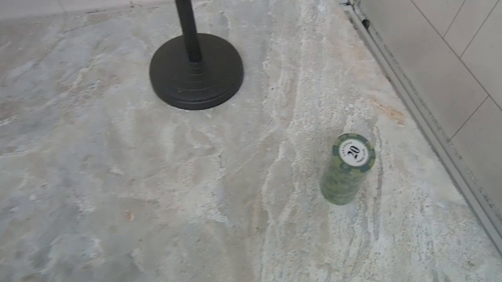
1. What does the small dark green cylinder measure across?
3.4 centimeters
2. how long the small dark green cylinder is?
7.3 centimeters
3. What distance separates the small dark green cylinder from the camera?
27.0 centimeters
